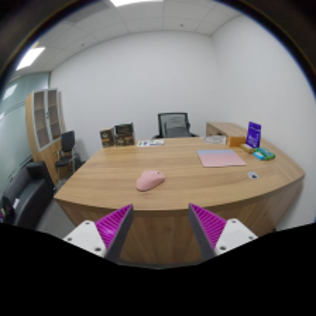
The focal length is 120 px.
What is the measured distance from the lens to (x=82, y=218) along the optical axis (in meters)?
0.433

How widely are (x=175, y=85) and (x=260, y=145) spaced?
164.1 cm

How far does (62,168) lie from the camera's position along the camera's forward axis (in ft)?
6.627

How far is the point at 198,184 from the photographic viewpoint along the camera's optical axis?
1.500 ft

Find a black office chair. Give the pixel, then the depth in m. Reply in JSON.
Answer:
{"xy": [174, 124], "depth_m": 1.573}

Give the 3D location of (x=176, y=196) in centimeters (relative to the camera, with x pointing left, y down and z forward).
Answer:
(-6.5, 13.4, 40.6)

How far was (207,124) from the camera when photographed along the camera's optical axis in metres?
1.630

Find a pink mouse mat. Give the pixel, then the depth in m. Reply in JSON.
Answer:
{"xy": [222, 160], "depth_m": 0.605}

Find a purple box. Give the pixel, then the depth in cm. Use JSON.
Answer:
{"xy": [254, 134], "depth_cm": 68.1}

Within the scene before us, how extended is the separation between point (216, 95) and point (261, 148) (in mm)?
1632

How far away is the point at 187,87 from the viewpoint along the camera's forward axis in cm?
181.3

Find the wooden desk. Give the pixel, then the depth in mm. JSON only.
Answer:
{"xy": [99, 181], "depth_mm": 522}

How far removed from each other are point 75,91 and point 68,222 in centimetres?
235.6

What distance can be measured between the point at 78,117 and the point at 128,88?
3.950ft

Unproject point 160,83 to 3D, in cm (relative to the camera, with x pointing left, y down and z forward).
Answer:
(-3.2, -123.6, 180.9)

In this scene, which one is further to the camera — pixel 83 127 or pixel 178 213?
pixel 83 127

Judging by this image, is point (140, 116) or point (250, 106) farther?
point (140, 116)

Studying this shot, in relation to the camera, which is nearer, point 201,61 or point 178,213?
point 178,213

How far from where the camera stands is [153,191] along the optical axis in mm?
444

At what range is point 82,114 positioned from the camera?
2009mm

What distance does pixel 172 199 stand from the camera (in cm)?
39.6
